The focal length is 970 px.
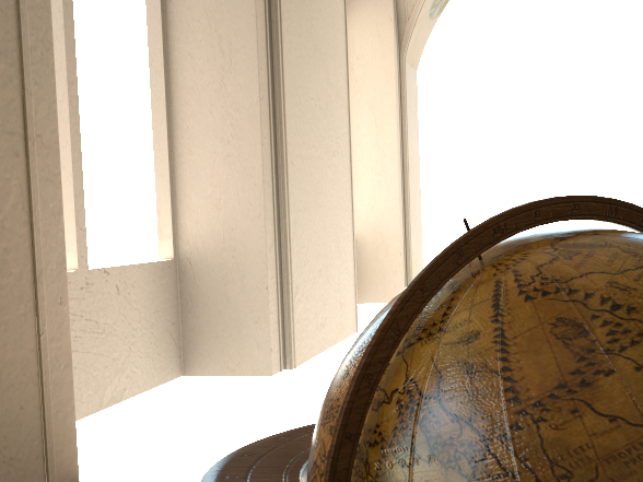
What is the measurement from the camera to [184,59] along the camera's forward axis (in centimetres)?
922

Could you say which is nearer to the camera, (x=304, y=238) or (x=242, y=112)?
(x=242, y=112)

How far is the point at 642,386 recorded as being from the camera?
1267 millimetres

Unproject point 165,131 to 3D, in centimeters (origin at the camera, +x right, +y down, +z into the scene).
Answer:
(-148, -104, 920)

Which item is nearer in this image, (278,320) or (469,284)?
(469,284)

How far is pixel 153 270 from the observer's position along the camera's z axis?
28.7 feet

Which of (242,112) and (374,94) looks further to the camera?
(374,94)

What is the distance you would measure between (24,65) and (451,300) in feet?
12.7

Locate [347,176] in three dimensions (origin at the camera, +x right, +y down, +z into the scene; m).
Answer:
(0.32, -0.80, 12.24)

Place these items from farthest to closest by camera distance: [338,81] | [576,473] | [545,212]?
[338,81] > [545,212] > [576,473]

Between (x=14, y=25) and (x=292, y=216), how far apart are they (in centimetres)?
511

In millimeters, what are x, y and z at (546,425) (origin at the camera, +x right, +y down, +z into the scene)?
(290, 239, 1262)

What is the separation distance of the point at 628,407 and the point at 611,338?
0.33 feet

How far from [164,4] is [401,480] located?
8469 millimetres

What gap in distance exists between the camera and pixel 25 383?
471 cm

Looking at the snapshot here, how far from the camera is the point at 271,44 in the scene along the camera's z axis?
9449 millimetres

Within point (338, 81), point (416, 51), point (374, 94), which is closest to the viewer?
point (338, 81)

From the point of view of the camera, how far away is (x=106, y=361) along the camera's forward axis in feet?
25.4

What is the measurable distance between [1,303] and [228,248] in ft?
15.4

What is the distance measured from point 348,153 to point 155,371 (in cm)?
468

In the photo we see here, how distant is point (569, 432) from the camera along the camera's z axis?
1.25 m

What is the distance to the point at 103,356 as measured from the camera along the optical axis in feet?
25.2

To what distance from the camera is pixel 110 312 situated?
25.8 feet
